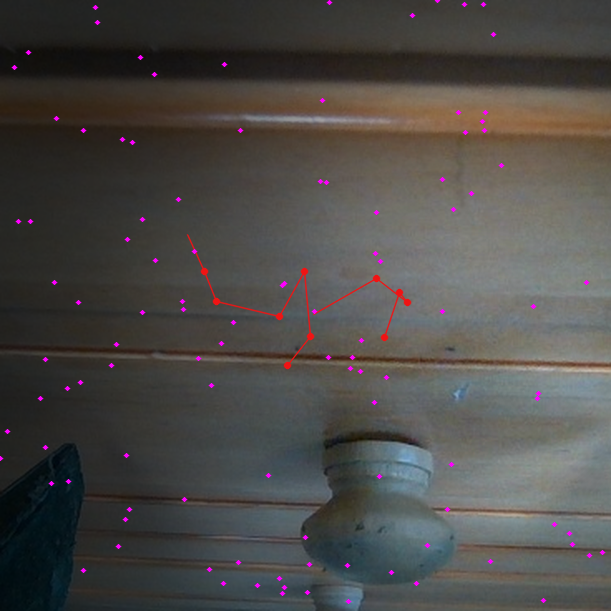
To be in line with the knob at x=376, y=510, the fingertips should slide 5 mm right.
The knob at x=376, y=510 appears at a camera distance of 98 mm.
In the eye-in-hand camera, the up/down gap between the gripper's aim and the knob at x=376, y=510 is 4 mm down.
